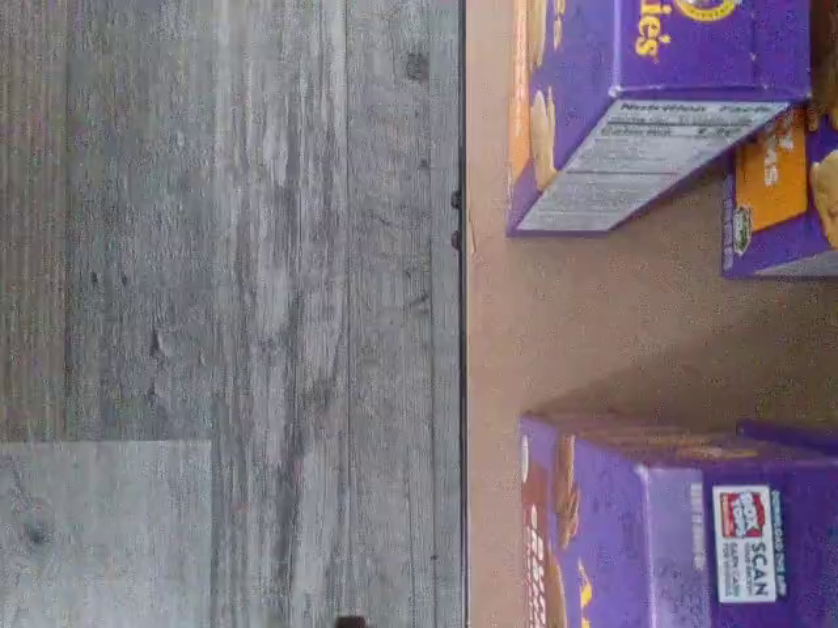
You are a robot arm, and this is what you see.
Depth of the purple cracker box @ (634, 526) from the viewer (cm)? About 18.4 centimetres.
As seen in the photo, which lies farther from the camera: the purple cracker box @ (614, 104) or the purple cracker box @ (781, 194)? The purple cracker box @ (781, 194) is the farther one.
